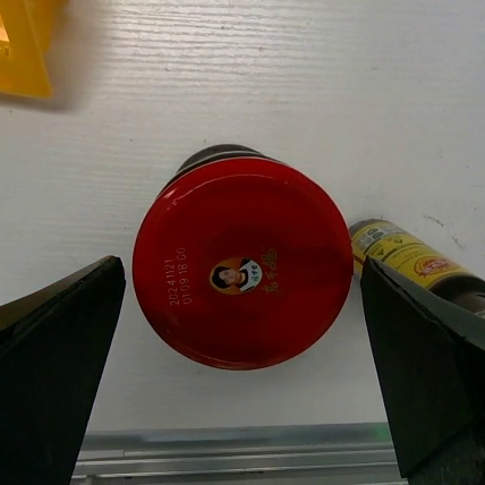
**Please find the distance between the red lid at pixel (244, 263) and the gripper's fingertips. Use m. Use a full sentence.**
The straight-line distance between the gripper tips and the red lid at pixel (244, 263) is 0.020 metres.

